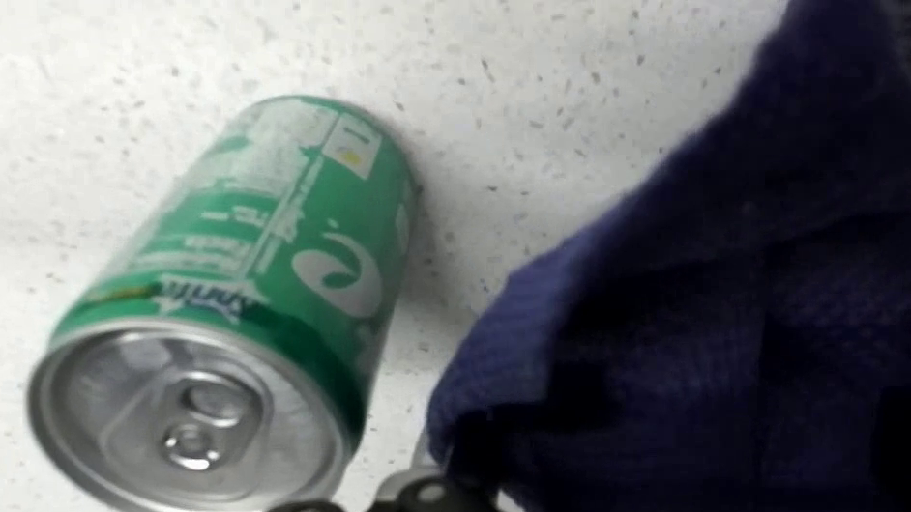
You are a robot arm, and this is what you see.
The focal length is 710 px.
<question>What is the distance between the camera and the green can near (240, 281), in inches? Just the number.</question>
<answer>4.8</answer>
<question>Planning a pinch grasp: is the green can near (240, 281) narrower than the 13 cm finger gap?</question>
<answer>Yep</answer>
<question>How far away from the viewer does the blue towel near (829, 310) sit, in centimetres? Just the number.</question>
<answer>15.4</answer>
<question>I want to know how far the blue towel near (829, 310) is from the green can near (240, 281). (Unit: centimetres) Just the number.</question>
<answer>11.8</answer>
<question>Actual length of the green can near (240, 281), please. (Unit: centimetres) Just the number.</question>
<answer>10.8</answer>
